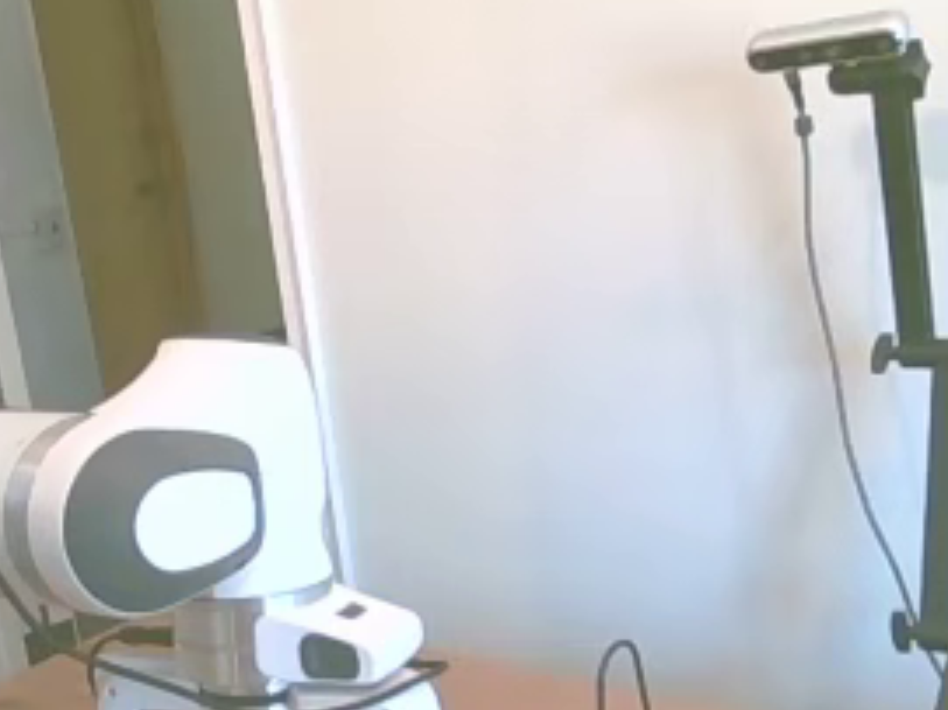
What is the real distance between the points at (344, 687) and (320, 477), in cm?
10.8
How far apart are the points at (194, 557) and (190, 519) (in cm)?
1.8
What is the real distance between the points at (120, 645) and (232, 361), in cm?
19.0
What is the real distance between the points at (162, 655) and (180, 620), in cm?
5.7
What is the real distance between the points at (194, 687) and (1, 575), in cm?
13.1
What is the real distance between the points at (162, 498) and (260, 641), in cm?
10.8
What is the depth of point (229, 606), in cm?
69.1
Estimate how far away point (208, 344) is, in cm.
68.0
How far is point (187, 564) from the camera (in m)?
0.631
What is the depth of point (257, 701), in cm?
71.0
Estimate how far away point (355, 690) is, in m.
0.689
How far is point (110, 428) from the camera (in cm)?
62.8
